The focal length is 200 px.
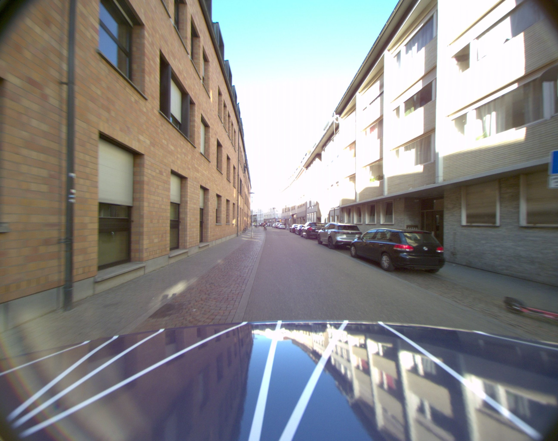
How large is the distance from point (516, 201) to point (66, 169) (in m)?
11.0

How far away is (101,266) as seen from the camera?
16.0 ft

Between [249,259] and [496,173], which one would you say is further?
[249,259]

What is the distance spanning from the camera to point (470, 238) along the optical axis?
23.8 ft

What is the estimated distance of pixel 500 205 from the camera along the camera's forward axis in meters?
6.27

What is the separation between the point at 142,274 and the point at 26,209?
3199mm

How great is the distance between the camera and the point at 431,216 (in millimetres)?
10020

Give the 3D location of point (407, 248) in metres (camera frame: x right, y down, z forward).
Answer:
(3.93, 0.79, 6.06)

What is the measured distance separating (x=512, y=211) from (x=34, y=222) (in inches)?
446

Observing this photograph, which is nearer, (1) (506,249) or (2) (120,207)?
(2) (120,207)

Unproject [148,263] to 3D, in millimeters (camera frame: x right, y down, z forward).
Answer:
(-4053, 1246, 6056)

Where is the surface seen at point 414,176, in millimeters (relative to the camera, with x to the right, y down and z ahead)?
(6539, -2236, 9566)

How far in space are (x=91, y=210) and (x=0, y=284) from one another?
178cm

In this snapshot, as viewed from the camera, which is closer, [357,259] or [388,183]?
[357,259]

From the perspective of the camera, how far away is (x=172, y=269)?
276 inches

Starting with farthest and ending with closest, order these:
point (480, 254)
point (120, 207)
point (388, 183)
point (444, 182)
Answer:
1. point (388, 183)
2. point (444, 182)
3. point (480, 254)
4. point (120, 207)

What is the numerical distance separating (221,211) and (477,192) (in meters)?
13.8

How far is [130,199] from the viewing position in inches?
222

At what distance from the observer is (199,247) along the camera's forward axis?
10.3 metres

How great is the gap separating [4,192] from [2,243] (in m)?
0.71

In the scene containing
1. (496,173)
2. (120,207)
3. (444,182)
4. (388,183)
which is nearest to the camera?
(120,207)

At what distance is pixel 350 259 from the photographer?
9455mm

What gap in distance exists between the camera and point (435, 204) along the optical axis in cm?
1164
